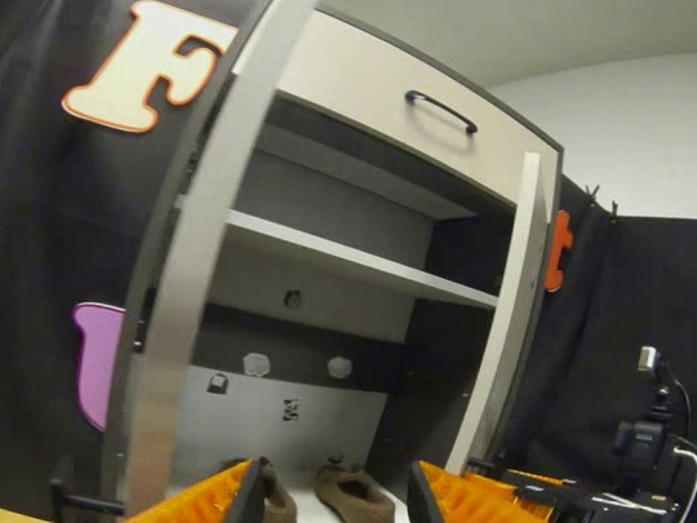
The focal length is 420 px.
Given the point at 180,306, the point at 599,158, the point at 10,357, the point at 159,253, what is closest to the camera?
the point at 180,306

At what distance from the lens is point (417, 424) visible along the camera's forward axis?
71.7cm

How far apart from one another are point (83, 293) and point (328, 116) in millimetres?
538

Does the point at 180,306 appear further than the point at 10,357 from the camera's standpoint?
No

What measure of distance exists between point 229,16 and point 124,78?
0.270 meters

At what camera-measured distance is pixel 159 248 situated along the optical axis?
367mm

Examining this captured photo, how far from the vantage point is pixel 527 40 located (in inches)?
77.29

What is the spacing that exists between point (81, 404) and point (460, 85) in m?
0.902

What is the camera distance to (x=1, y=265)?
0.548 metres

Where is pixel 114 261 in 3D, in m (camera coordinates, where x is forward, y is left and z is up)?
(0.649, 0.414, 0.005)

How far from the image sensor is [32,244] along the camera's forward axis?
0.577 metres

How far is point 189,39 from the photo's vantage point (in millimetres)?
672

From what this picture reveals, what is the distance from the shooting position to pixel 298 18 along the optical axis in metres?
0.156

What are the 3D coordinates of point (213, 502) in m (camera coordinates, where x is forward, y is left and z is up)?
(0.103, 0.042, -0.085)

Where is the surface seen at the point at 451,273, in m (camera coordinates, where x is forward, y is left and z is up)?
(0.793, -0.202, -0.025)

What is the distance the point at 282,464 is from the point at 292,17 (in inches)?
32.51

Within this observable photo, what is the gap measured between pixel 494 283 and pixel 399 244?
239 millimetres

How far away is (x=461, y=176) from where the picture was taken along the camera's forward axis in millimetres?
566

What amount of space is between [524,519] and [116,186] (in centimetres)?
75.9

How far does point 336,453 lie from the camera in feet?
2.557

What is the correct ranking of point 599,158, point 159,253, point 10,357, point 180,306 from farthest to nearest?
point 599,158 > point 10,357 > point 159,253 > point 180,306

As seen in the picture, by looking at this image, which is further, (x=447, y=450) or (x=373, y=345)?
(x=373, y=345)

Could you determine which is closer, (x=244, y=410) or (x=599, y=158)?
(x=244, y=410)
